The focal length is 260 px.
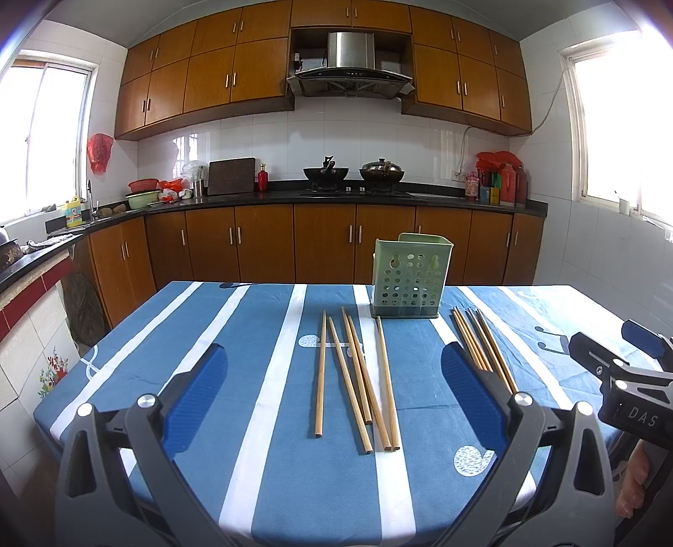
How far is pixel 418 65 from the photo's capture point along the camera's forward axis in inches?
51.28

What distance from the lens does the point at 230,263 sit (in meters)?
1.575

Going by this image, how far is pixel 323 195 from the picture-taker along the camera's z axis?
1.510m

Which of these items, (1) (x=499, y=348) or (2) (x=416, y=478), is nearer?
(2) (x=416, y=478)

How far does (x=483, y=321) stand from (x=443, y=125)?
2.010 metres

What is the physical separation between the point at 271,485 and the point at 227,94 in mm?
1986

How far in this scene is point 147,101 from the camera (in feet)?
4.231

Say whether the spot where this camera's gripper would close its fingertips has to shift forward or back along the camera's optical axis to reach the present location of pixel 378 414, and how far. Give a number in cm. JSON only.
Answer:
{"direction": "forward", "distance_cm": 11.2}

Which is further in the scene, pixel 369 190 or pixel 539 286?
pixel 369 190

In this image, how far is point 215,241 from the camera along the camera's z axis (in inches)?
59.95

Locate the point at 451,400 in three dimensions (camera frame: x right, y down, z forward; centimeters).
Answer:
(13.6, 14.7, 25.6)

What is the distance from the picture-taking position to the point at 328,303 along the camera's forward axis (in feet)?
1.614

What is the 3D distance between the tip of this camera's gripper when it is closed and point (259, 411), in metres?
0.180

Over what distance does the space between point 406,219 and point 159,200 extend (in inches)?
76.61

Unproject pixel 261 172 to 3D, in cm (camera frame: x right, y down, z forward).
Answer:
(-57.4, -78.7, 182.9)

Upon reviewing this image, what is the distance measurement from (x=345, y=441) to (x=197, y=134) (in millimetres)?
2397

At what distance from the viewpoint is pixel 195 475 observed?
0.154 m

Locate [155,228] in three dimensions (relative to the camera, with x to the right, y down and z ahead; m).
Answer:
(-1.271, -0.327, 1.474)

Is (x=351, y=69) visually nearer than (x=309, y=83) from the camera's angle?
Yes

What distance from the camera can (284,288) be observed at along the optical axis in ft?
1.809

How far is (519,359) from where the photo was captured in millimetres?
309

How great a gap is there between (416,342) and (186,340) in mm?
360

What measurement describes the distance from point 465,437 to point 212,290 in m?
0.539

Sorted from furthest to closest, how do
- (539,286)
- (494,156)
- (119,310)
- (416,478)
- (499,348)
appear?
1. (494,156)
2. (119,310)
3. (539,286)
4. (499,348)
5. (416,478)

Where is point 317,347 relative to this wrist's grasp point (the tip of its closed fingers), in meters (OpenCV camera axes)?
(-0.026, 0.070, 0.233)

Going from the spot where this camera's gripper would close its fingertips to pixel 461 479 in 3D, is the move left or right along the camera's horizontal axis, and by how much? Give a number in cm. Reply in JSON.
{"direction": "right", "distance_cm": 11.4}

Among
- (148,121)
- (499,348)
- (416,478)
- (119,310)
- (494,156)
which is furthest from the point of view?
(494,156)
